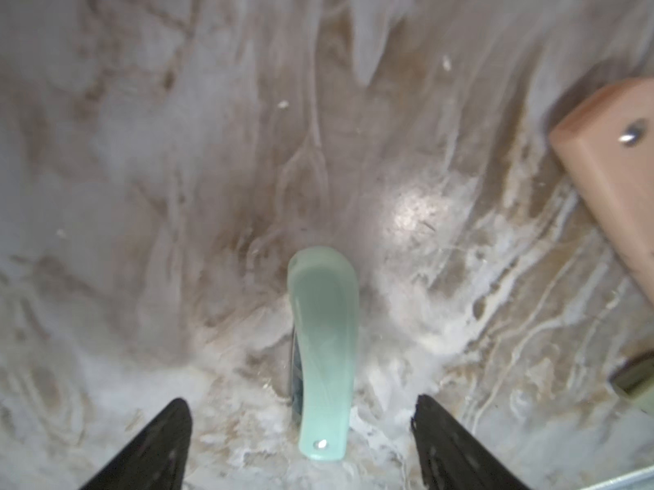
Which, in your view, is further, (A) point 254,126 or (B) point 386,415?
(B) point 386,415

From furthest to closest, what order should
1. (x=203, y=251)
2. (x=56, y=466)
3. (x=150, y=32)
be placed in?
(x=56, y=466), (x=203, y=251), (x=150, y=32)

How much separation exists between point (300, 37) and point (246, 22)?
12 millimetres

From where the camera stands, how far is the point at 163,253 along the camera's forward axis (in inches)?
3.20

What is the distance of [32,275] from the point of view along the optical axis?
0.079 meters

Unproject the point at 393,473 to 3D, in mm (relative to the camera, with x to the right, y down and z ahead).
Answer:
(34, 114, 146)

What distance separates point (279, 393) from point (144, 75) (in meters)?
0.111

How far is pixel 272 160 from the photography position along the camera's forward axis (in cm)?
7.4

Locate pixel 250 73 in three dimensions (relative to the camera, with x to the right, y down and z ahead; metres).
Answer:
(-0.018, -0.038, 0.065)

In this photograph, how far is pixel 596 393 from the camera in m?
0.130

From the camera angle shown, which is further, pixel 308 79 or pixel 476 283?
pixel 476 283

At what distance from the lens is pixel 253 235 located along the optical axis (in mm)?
82

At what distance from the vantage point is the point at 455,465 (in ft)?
0.230

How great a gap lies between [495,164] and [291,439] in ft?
0.435

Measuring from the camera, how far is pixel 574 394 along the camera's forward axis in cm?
12.9

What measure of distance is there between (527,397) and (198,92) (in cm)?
16.6

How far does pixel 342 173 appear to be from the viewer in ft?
0.254
